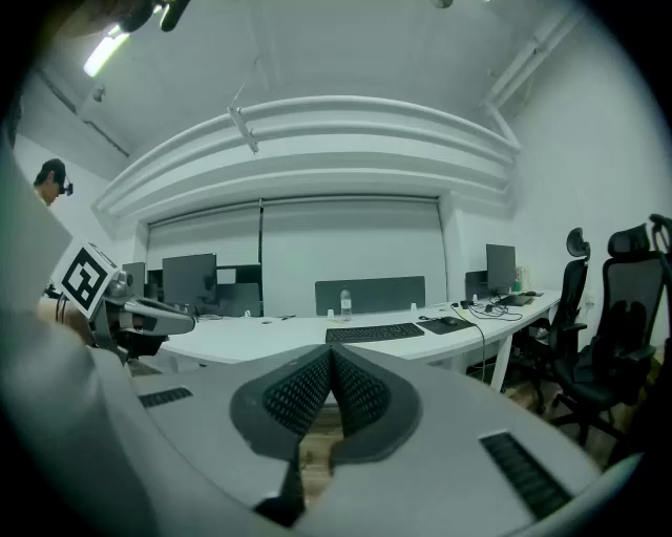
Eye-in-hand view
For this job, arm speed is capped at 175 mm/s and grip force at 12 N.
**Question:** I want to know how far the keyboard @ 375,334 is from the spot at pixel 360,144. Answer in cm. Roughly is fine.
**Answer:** 139 centimetres

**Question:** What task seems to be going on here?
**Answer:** Unclear; perhaps starting work at a desk

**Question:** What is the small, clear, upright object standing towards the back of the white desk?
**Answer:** It is a clear plastic bottle.

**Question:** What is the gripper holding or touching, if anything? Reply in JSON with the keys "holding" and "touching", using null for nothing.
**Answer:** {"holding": null, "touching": null}

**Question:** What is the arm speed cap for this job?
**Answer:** 175 mm/s

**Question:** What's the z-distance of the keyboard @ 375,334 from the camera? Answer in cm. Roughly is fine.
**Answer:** 68 centimetres

